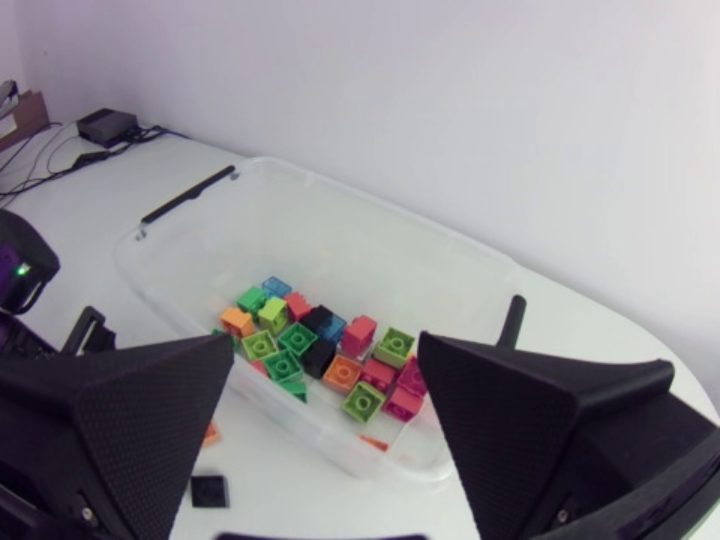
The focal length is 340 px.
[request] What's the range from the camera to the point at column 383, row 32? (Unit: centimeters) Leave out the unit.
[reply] 40.3
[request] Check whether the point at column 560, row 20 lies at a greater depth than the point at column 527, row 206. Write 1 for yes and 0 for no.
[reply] 0
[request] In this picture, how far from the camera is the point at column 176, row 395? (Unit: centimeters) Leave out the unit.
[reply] 6.6
